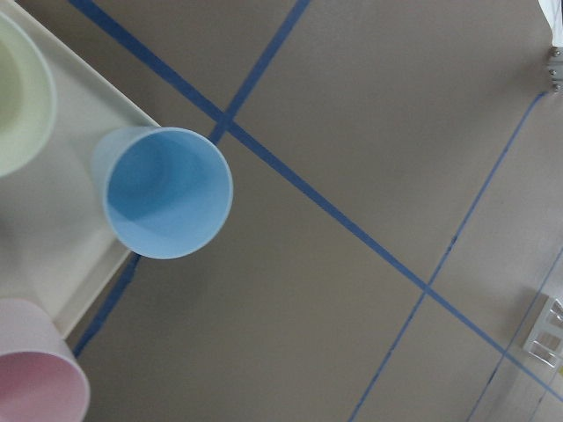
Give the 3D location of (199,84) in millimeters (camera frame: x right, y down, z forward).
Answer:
(-63, -98, 311)

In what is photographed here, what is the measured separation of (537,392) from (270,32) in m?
1.149

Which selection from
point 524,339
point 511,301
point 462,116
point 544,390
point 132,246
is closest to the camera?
point 132,246

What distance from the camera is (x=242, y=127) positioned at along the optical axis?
343 mm

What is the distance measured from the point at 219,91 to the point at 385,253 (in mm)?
295

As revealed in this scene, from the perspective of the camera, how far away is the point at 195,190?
0.281 metres

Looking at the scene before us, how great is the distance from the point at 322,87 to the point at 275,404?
1.151 ft

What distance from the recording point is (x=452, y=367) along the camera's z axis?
0.712m

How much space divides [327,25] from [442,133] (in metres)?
0.220

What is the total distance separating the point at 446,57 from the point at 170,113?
33.2 centimetres

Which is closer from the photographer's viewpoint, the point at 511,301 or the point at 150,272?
the point at 150,272

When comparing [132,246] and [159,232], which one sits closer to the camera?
[132,246]

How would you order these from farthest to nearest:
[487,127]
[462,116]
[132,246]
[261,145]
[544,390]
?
1. [544,390]
2. [487,127]
3. [462,116]
4. [261,145]
5. [132,246]

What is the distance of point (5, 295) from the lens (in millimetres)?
274

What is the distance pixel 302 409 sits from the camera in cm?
50.0

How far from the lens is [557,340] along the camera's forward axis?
1.017 m

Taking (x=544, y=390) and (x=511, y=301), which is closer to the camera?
(x=511, y=301)

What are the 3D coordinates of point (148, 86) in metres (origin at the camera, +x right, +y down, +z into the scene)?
(-0.095, -0.090, 0.290)

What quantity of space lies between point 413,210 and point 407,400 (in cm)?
33.1

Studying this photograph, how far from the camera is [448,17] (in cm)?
44.9

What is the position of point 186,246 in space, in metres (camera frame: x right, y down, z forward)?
(-0.060, 0.021, 0.255)

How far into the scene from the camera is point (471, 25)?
18.68 inches

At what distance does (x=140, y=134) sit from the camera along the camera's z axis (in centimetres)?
21.4
